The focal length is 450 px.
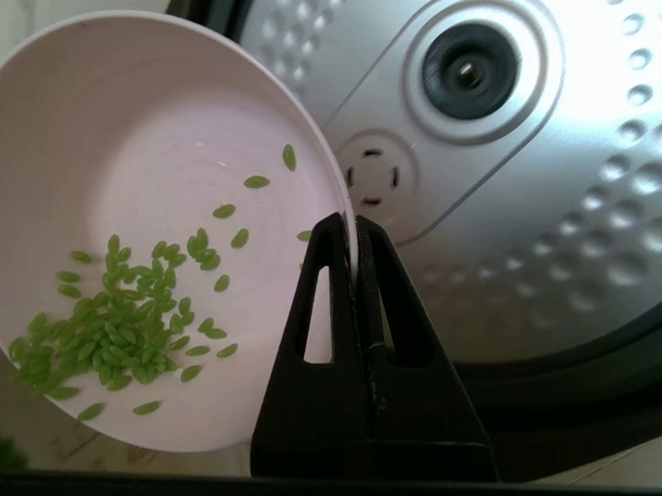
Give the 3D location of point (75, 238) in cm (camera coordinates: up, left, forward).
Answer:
(0.4, 10.3, 17.3)

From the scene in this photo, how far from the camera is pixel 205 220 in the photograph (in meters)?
0.176

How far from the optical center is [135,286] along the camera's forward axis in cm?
18.1

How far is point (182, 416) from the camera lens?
161 millimetres

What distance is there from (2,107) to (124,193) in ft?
0.165

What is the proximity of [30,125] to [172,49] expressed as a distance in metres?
0.057

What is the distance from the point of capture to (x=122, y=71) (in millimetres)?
145

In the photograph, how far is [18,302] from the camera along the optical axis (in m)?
0.159

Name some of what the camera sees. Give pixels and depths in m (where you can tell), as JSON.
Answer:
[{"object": "dimpled silver underside", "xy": [553, 172]}, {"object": "small pink bowl", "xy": [139, 172], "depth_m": 0.172}]

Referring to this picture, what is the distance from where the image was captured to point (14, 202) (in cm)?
15.5

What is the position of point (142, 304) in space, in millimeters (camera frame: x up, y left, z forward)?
(-23, 79, 180)

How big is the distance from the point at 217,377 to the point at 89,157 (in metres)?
0.099

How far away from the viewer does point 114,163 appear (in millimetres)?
170

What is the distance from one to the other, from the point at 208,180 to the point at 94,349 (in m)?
0.080

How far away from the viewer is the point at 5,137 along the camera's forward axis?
14.3cm
